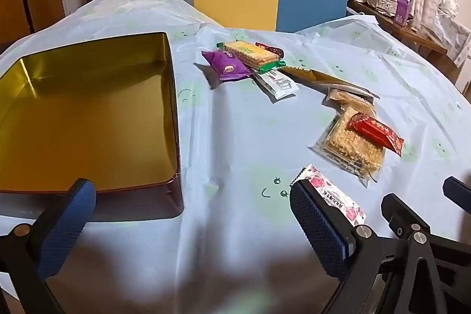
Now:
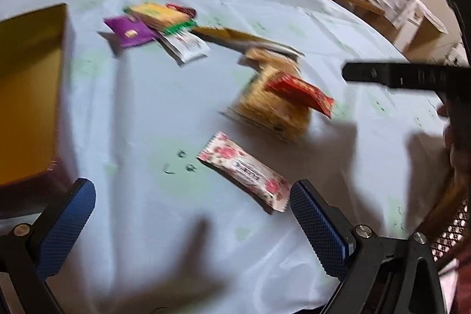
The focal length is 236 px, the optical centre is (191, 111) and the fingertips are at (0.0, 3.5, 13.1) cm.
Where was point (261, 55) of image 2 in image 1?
[343, 96]
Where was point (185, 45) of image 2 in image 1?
[277, 84]
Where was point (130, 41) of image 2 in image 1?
[228, 75]
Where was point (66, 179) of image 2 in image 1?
[179, 192]
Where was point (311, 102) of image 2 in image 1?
[385, 141]
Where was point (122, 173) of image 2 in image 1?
[222, 194]
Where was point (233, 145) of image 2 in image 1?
[321, 176]
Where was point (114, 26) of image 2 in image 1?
[212, 60]
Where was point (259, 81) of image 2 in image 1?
[342, 121]
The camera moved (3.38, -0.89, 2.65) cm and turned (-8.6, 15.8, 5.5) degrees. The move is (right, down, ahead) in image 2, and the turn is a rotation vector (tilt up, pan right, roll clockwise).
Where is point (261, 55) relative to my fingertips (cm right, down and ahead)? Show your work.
Same point in image 1: (343, 96)
Lens distortion: too large to triangulate
Depth: about 30.4 cm
Right of the camera: about 9.6 cm
Down from the camera: about -7.6 cm
From the fingertips = (right, down, depth) - fingertips = (9.6, -7.6, 30.4) - (0.0, 3.5, 13.1) = (9.6, -11.1, 17.3) cm
Would the fingertips close on that exact spot? no
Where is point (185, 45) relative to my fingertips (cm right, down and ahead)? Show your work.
Same point in image 1: (277, 84)
Lens distortion: too large to triangulate
Depth: about 29.7 cm
Right of the camera: about -0.8 cm
Down from the camera: about -8.5 cm
From the fingertips = (right, down, depth) - fingertips = (-0.8, -8.5, 29.7) - (0.0, 3.5, 13.1) = (-0.8, -12.0, 16.6) cm
Would the fingertips close on that exact spot? no
